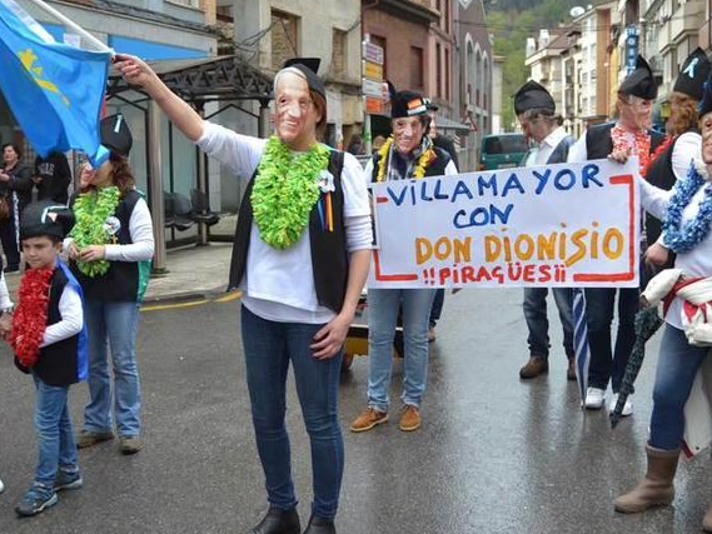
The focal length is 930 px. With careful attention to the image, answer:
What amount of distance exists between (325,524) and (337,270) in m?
1.09

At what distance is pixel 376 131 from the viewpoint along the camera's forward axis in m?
22.8

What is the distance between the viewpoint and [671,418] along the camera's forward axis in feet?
14.0

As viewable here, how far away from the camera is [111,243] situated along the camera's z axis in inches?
197

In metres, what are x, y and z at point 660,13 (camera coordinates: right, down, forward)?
(18.25, -15.27, 56.31)

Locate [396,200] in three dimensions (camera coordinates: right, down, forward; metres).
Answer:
(0.24, -0.40, 5.60)

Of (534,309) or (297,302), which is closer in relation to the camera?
(297,302)

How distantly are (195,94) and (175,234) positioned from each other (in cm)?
319

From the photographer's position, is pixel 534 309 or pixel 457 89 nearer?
pixel 534 309

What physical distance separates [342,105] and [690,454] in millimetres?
26356

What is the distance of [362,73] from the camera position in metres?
31.4

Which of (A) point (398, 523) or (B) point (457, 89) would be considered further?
(B) point (457, 89)

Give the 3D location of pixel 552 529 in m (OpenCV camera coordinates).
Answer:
(0.86, 1.16, 4.15)

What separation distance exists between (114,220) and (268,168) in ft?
5.31

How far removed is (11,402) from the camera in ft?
20.4

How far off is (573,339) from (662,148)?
1679 mm

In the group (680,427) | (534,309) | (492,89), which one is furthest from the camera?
(492,89)

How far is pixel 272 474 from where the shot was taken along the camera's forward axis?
3995 millimetres

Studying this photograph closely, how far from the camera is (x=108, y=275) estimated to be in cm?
505

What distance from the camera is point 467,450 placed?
17.1 ft

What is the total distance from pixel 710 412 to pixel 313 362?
1.89 metres

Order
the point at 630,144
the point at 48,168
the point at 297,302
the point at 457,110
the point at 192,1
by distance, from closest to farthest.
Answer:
the point at 297,302, the point at 630,144, the point at 48,168, the point at 192,1, the point at 457,110

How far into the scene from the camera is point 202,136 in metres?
3.62
